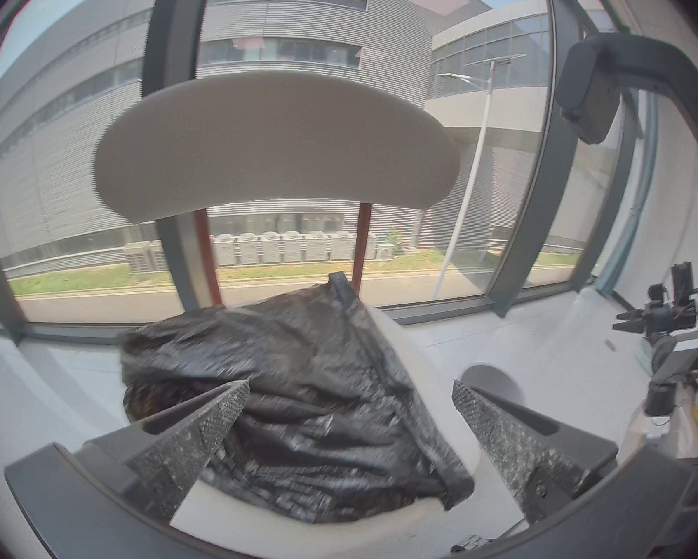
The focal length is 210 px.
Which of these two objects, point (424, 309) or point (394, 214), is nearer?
point (394, 214)

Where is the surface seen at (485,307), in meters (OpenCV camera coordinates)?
(0.773, 0.156, 1.093)

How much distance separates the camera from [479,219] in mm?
851

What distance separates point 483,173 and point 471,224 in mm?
223

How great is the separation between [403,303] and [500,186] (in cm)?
69.8

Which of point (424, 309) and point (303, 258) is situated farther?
point (424, 309)

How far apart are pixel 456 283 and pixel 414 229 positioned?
428 millimetres

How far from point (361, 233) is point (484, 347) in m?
0.876

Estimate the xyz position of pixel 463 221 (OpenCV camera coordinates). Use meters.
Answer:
(0.485, -0.245, 0.832)

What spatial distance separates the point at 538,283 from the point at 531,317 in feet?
1.456

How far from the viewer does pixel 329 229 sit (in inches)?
27.58

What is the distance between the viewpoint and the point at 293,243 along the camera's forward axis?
69.0 centimetres

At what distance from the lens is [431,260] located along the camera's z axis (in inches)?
35.31

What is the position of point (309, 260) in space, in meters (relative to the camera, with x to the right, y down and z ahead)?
(-0.138, -0.065, 0.741)

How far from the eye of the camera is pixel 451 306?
104.0 centimetres

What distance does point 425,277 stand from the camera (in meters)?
0.939

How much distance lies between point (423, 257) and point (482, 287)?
528 mm

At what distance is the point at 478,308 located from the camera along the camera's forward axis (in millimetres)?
1075

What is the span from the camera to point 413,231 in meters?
0.797

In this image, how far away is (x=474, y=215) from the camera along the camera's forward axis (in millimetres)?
833

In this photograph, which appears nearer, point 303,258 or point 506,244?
point 303,258
